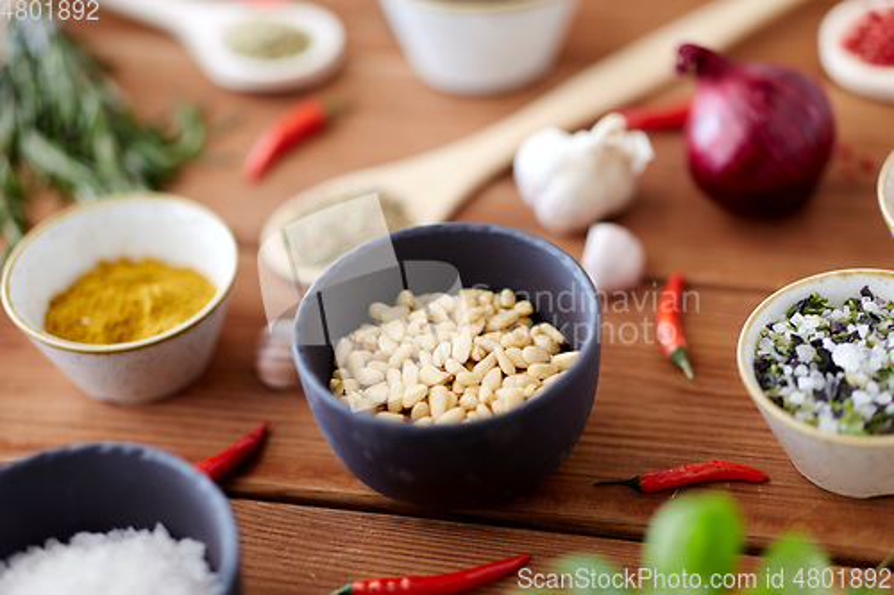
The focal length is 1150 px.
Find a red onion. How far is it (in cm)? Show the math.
Position in the image: (755, 133)
Edges: (696, 45), (801, 204)
Size in pixels = √((801 − 696)² + (204 − 45)²) = 191 px
True size ≈ 8.2 cm
Distance = focal length × true size / size in pixels = 1150 × 8.2 / 191 = 49.4 cm
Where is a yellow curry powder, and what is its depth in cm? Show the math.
Position in the image: (127, 302)
Edges: (47, 318), (213, 286)
Size in pixels = √((213 − 47)² + (318 − 286)²) = 169 px
True size ≈ 6.8 cm
Distance = focal length × true size / size in pixels = 1150 × 6.8 / 169 = 46.3 cm
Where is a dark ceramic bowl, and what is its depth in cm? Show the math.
Position in the image: (451, 445)
Edges: (447, 224), (458, 506)
Size in pixels = √((458 − 447)² + (506 − 224)²) = 282 px
True size ≈ 9.5 cm
Distance = focal length × true size / size in pixels = 1150 × 9.5 / 282 = 38.7 cm
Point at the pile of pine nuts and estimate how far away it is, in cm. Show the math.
Position in the image: (447, 358)
Edges: (335, 370), (576, 352)
Size in pixels = √((576 − 335)² + (370 − 352)²) = 242 px
True size ≈ 8.8 cm
Distance = focal length × true size / size in pixels = 1150 × 8.8 / 242 = 41.8 cm
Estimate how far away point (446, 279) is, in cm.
44.2
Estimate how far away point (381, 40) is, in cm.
68.3
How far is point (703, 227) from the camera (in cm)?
51.9
